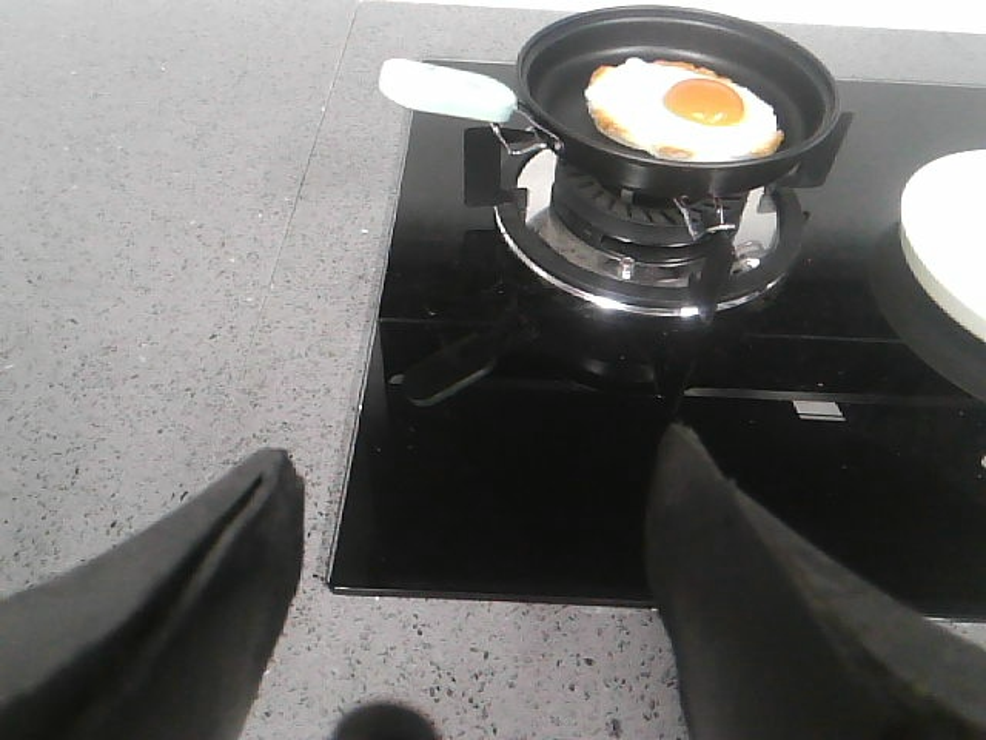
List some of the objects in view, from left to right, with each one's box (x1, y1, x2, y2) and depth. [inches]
1. black gas stove: [330, 80, 986, 618], 13.9 in
2. black frying pan: [381, 6, 840, 197], 16.8 in
3. fried egg: [585, 57, 783, 162], 15.6 in
4. white plate: [901, 150, 986, 341], 17.3 in

